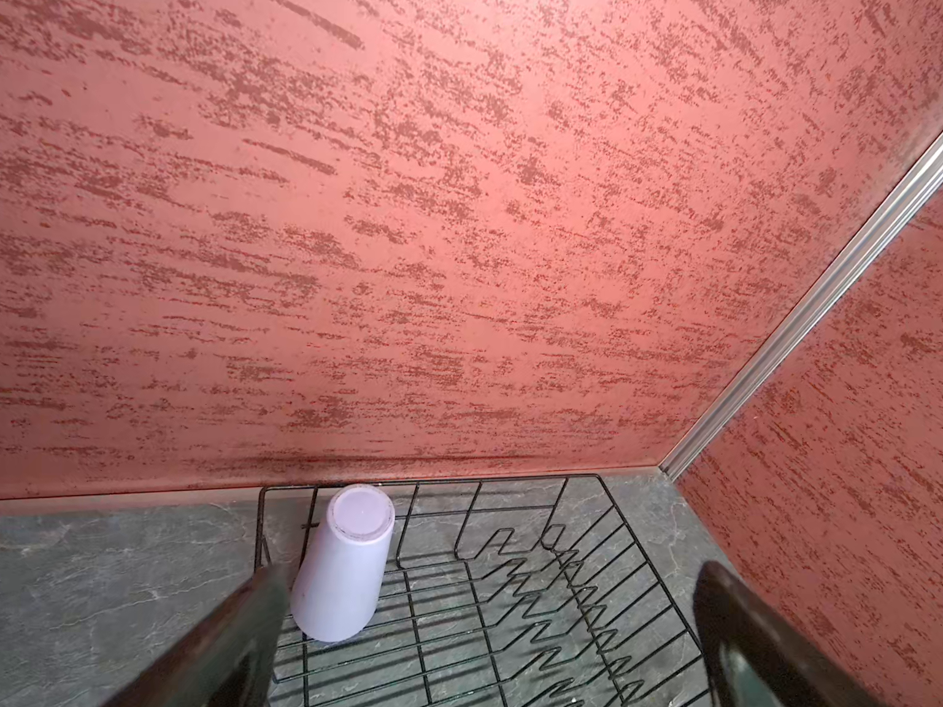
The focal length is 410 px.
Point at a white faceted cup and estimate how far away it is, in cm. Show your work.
Location: (340, 574)
Opposite edges: (320, 640), (371, 486)
Size in pixels = √((371 - 320)² + (640 - 486)²) = 162 px
Real size ≈ 14.7 cm
Depth = focal length · real size / size in pixels = 410 · 14.7 / 162 = 37.2 cm
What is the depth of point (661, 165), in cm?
44.6
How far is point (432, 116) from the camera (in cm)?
33.8
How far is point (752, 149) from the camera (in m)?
0.48
